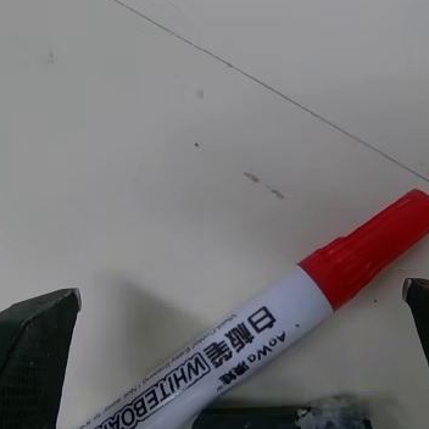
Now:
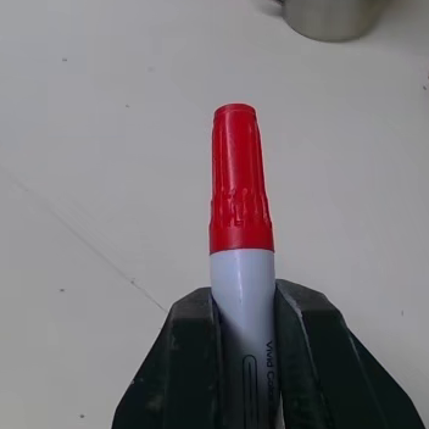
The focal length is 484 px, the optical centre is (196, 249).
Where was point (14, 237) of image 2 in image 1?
out of view
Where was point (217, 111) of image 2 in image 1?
moved
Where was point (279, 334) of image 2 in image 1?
on the gripper
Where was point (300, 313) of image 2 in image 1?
on the gripper
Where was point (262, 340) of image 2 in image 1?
moved
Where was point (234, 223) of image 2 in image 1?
moved
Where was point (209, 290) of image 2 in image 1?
on the gripper
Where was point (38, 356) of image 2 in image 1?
out of view
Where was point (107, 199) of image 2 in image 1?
out of view
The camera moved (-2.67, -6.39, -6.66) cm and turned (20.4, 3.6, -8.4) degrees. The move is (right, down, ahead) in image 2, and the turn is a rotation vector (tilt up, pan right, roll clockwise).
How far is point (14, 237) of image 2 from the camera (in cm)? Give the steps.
Same point in image 1: out of view, so can't triangulate
Depth ≈ 25.7 cm
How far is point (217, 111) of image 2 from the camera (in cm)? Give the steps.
Same point in image 1: it moved, so can't triangulate
Depth ≈ 11.2 cm
